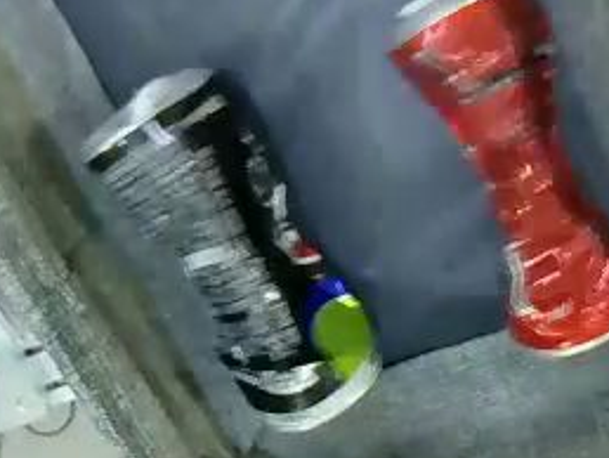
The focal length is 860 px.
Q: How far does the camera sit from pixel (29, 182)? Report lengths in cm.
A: 30.2
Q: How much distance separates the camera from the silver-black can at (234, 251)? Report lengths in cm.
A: 29.0
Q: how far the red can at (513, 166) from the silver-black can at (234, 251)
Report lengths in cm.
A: 9.8
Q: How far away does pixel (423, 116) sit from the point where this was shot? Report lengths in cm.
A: 30.8
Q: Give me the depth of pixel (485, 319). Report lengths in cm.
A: 33.4
